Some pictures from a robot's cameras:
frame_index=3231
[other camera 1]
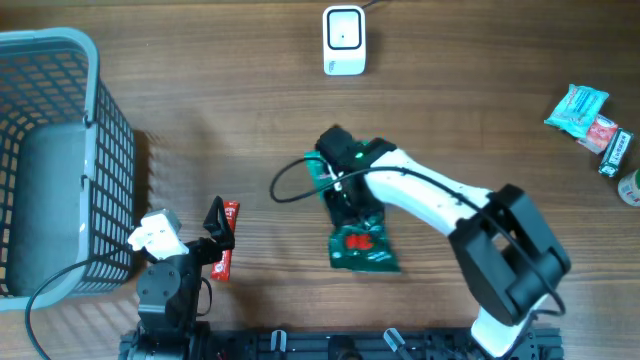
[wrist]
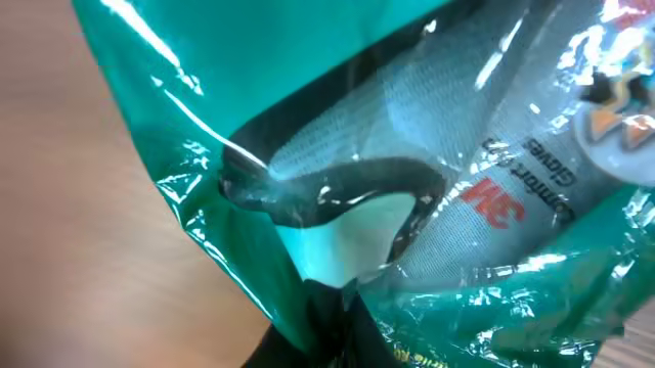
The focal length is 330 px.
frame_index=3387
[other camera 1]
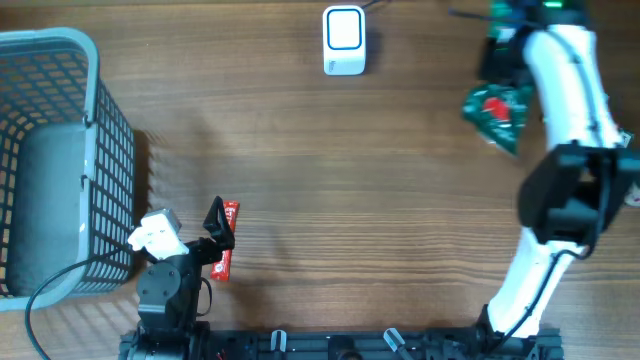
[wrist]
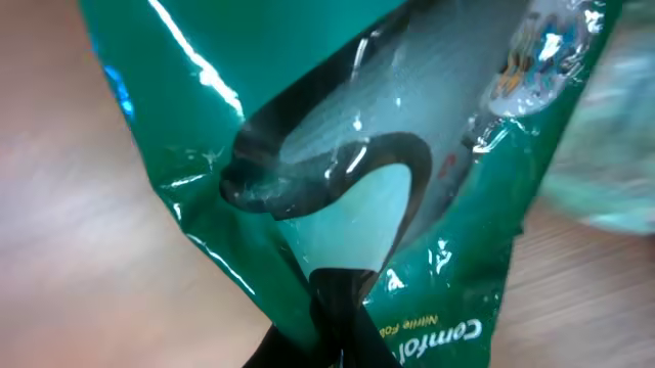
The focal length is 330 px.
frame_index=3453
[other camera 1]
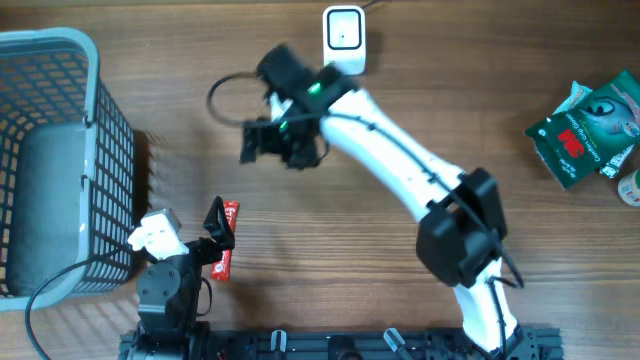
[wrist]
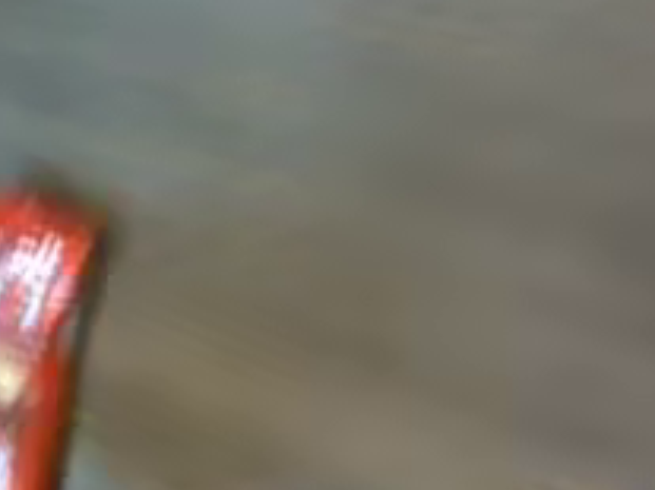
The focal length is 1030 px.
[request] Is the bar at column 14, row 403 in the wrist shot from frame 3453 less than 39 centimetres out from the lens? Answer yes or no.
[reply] Yes
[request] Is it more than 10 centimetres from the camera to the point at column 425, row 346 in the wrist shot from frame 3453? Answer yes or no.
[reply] Yes
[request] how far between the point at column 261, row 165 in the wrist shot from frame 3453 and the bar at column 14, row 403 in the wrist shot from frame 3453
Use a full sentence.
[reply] The 3D distance between the point at column 261, row 165 in the wrist shot from frame 3453 and the bar at column 14, row 403 in the wrist shot from frame 3453 comes to 9.6 centimetres.
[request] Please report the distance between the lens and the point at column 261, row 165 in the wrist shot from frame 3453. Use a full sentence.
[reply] From the look of it, the point at column 261, row 165 in the wrist shot from frame 3453 is 21.8 centimetres from the camera.
